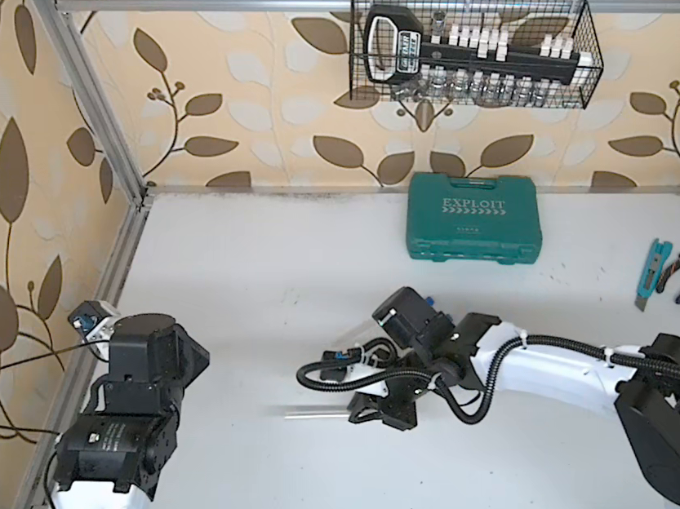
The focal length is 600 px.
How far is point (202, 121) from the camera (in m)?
1.144
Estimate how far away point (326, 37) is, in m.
0.984
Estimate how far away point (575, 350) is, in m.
0.571
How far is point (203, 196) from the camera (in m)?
1.222
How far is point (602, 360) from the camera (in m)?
0.551
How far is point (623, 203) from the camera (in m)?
1.211
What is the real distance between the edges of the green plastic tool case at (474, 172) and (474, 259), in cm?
21.2
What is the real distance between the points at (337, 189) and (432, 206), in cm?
21.7
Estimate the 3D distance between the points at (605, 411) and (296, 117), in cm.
79.9
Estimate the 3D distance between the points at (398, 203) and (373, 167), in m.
0.091
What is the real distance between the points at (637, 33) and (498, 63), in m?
0.307
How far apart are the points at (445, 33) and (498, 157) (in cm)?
40.5
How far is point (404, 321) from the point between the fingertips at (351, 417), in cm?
21.2
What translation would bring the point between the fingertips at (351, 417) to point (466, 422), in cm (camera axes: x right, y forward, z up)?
13.3, -22.9, 5.8
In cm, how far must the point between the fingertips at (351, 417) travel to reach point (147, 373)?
37.2
